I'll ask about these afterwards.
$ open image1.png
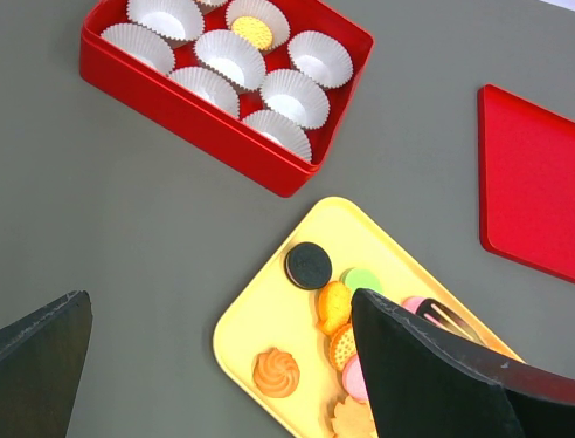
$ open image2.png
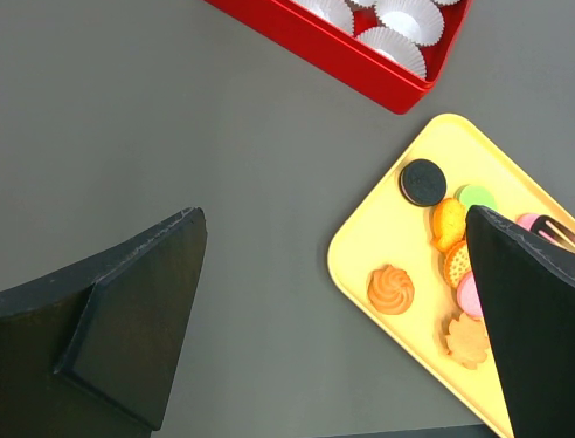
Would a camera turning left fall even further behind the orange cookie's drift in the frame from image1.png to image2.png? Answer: Yes
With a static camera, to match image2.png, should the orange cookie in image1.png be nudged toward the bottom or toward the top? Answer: Toward the top
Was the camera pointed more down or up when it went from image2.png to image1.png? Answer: Up
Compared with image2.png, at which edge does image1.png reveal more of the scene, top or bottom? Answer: Top
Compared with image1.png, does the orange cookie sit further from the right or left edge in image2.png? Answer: Left
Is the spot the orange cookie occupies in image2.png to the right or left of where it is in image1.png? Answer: Right
